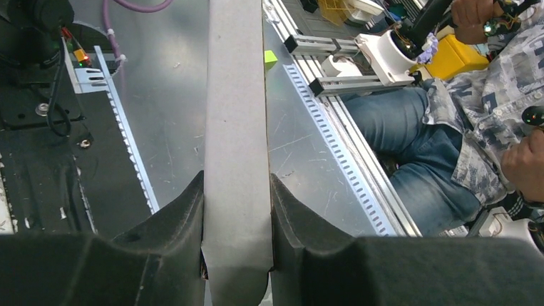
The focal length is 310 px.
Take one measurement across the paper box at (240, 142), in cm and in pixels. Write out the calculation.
True size ≈ 2.3 cm
Edges: (205, 144), (266, 142)
Size in the image = √((266 - 205)² + (144 - 142)²) = 61 px
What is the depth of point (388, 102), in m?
0.81
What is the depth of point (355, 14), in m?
3.07
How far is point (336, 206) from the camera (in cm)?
49.6
